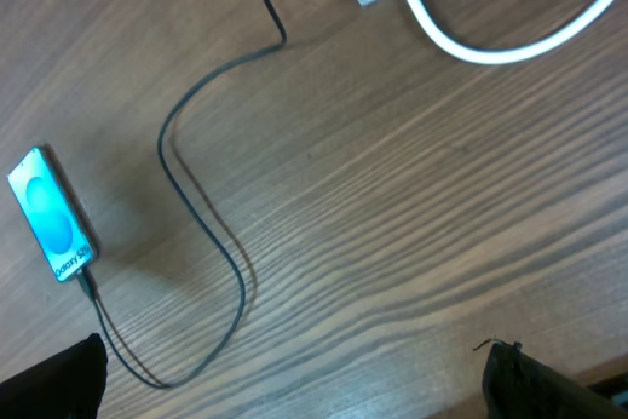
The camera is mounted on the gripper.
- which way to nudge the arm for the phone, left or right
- The answer is left.
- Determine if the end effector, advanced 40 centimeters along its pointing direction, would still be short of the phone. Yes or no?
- no
